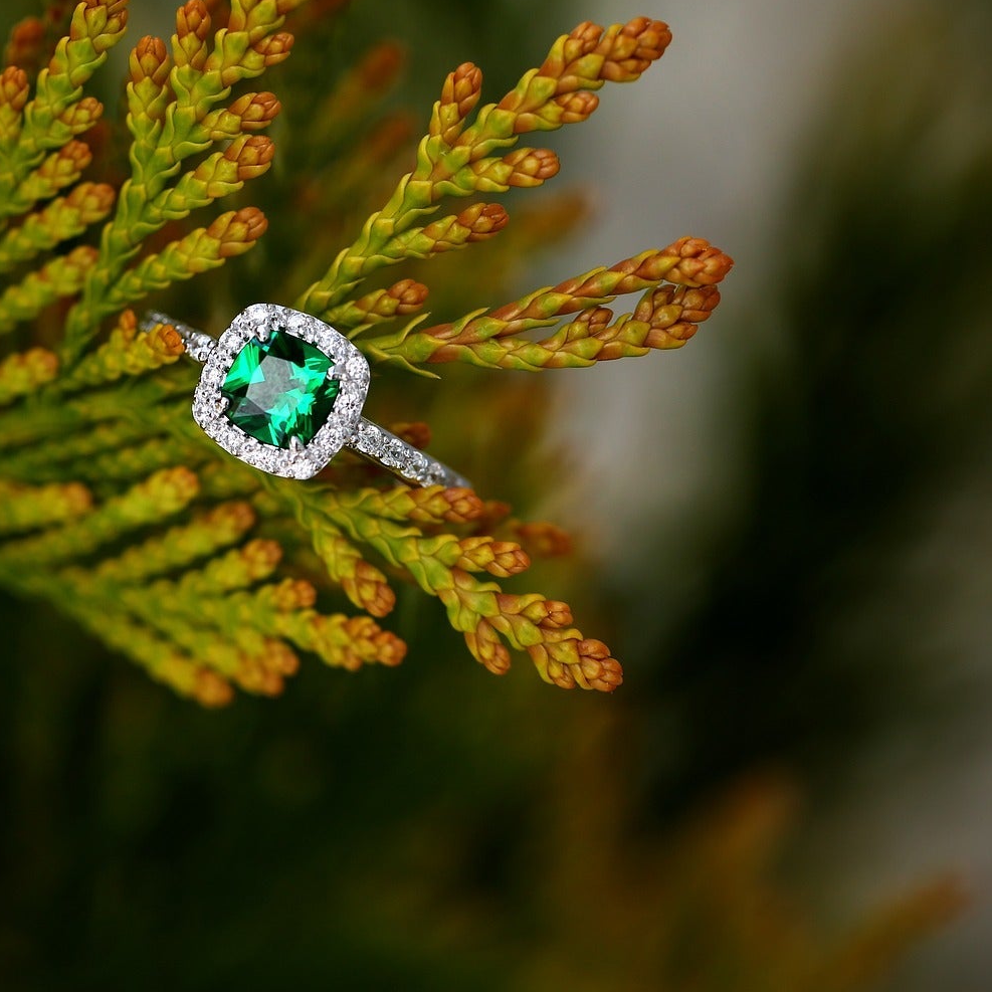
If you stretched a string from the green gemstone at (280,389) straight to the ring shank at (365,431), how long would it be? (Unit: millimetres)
6mm

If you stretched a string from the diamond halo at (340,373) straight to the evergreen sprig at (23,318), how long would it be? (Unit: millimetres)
20mm

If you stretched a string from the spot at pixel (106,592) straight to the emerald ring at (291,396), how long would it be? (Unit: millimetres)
19mm

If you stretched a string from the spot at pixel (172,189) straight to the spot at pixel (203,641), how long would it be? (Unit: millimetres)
28mm

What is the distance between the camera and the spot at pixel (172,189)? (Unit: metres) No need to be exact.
0.10m

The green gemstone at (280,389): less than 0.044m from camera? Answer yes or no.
No

